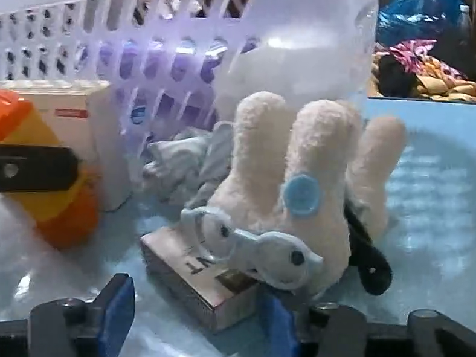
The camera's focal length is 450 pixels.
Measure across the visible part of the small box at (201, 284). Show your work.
True span ≈ 5.1 cm
Endpoints: (140, 243), (249, 317)
Span in the image = sqrt((249 - 140)^2 + (317 - 243)^2) = 132 px
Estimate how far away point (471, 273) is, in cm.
16.1
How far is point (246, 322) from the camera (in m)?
0.156
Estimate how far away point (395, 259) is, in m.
0.176
